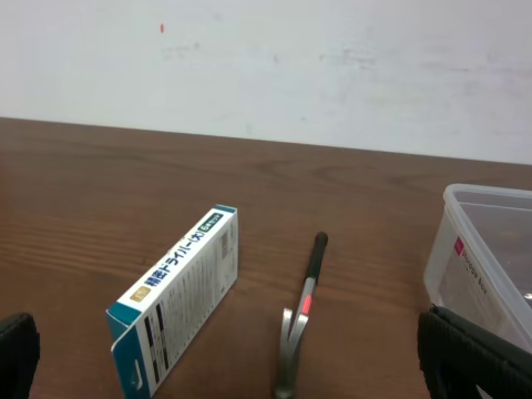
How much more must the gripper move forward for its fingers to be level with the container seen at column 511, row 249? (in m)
0.194

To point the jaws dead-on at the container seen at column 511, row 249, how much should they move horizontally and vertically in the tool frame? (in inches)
9.5 right, 4.2 down

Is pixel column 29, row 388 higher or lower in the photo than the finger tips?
lower

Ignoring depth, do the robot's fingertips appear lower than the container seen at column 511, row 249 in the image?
yes

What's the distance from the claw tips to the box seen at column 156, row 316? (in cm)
14.2

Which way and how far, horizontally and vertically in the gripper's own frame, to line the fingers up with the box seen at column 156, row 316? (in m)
0.050 left, 0.090 down

